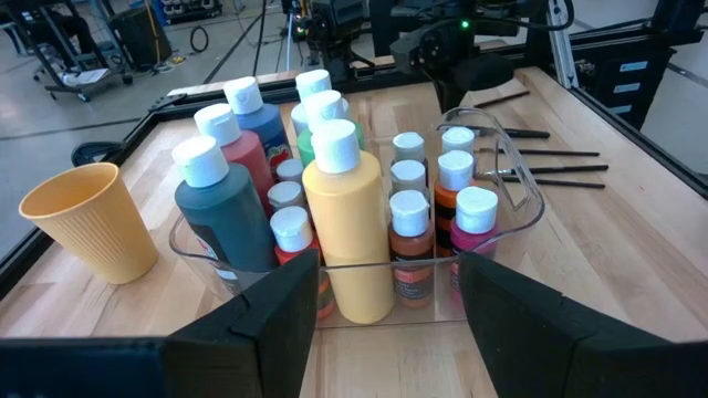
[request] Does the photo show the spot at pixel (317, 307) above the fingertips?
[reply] no
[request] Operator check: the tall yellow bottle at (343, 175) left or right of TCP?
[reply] left
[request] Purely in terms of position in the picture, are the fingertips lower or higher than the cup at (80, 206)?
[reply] lower
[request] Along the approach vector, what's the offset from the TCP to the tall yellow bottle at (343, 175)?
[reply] 4.2 in
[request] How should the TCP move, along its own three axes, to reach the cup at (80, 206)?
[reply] left: 9.6 in / down: 1.9 in / forward: 7.1 in
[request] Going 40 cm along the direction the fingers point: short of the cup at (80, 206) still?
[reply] no
